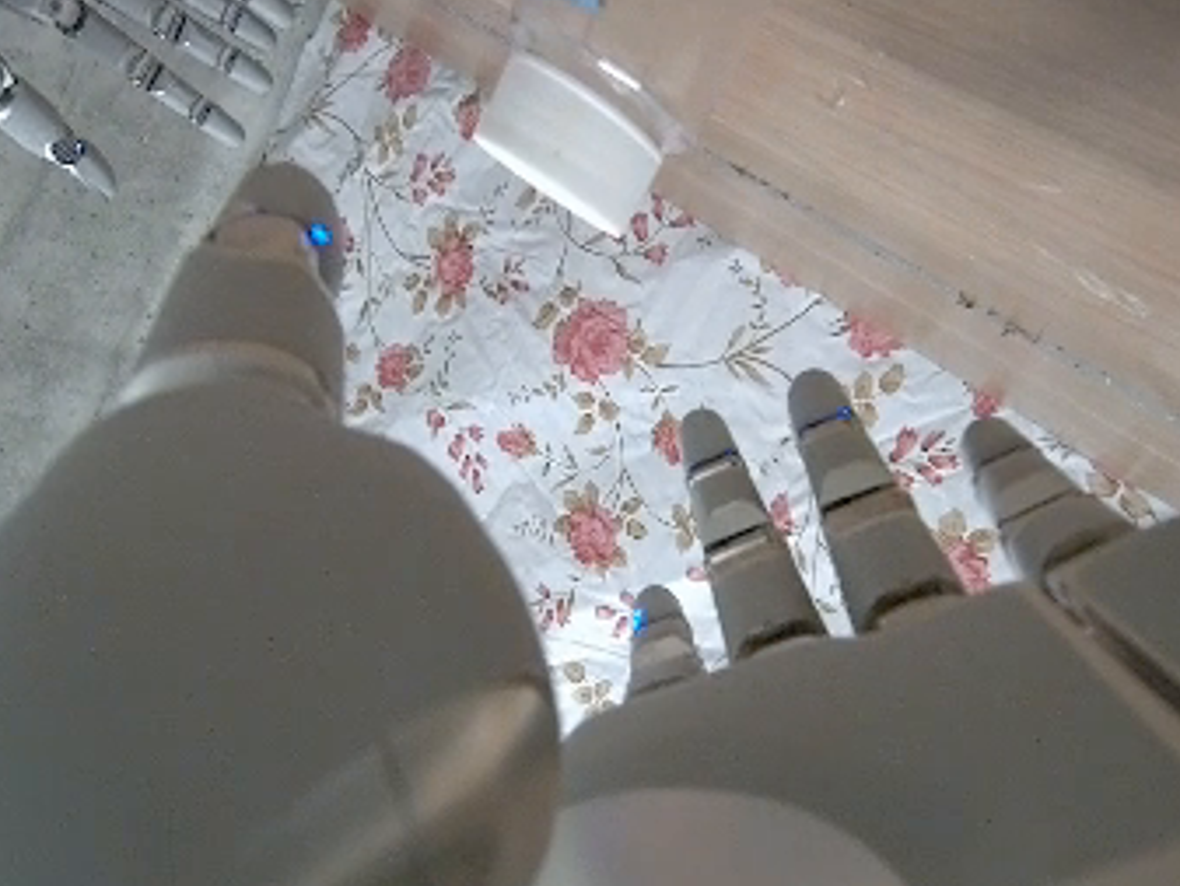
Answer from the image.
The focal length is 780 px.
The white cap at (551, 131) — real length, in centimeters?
approximately 3.5 cm
